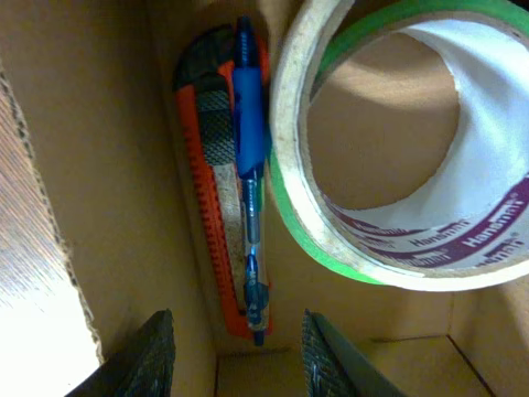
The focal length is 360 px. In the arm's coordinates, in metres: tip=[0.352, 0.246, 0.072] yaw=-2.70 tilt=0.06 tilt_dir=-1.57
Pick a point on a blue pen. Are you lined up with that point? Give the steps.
Blue pen: pixel (248, 165)
Spot straight below the gripper: (236, 223)
Offset right in the picture: about 0.005 m
Offset up in the picture: about 0.027 m
Picture right, in the arm's axes = (cos(yaw), sin(yaw)) = (cos(-2.70), sin(-2.70)) = (-0.904, -0.427)
Picture up, in the arm's axes = (-sin(yaw), cos(yaw)) = (0.427, -0.904)
Move = offset right * picture right + offset up * picture up = 0.005 * (-0.904, -0.427) + 0.027 * (0.427, -0.904) = (0.007, -0.027) m
New position = tip + move = (0.352, 0.246) + (0.007, -0.027) = (0.359, 0.219) m
Distance to move = sqrt(0.007^2 + (-0.027)^2) = 0.028 m
Lined up (within 0.02 m)? 0.028 >= 0.02, so no
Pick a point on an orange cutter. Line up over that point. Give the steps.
Orange cutter: pixel (211, 199)
Spot straight below the gripper: (236, 223)
Offset right in the picture: about -0.011 m
Offset up in the picture: about 0.011 m
Picture right, in the arm's axes = (cos(yaw), sin(yaw)) = (cos(-2.70), sin(-2.70)) = (-0.904, -0.427)
Picture up, in the arm's axes = (-sin(yaw), cos(yaw)) = (0.427, -0.904)
Move = offset right * picture right + offset up * picture up = -0.011 * (-0.904, -0.427) + 0.011 * (0.427, -0.904) = (0.015, -0.005) m
New position = tip + move = (0.352, 0.246) + (0.015, -0.005) = (0.367, 0.241) m
Distance to move = sqrt(0.015^2 + (-0.005)^2) = 0.016 m
Lined up before the move (within 0.02 m)? 0.016 < 0.02, so yes
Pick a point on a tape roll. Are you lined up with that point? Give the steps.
Tape roll: pixel (408, 254)
Spot straight below the gripper: (236, 223)
Offset right in the picture: about 0.050 m
Offset up in the picture: about 0.013 m (as if seen from straight overhead; perspective puts the point's pixel below the landing spot)
Picture right, in the arm's axes = (cos(yaw), sin(yaw)) = (cos(-2.70), sin(-2.70)) = (-0.904, -0.427)
Picture up, in the arm's axes = (-sin(yaw), cos(yaw)) = (0.427, -0.904)
Move = offset right * picture right + offset up * picture up = 0.050 * (-0.904, -0.427) + 0.013 * (0.427, -0.904) = (-0.040, -0.033) m
New position = tip + move = (0.352, 0.246) + (-0.040, -0.033) = (0.312, 0.213) m
Distance to move = sqrt((-0.040)^2 + (-0.033)^2) = 0.052 m
Lined up (within 0.02 m)? 0.052 >= 0.02, so no
